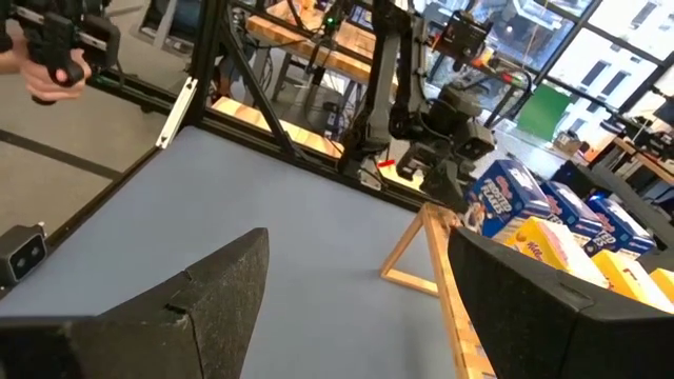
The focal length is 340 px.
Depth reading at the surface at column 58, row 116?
About 6.0 feet.
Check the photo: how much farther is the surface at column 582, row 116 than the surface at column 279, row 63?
About 6.0 feet.
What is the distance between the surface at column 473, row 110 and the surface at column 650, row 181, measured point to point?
About 12.2 feet.
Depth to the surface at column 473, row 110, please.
About 1.7 feet.
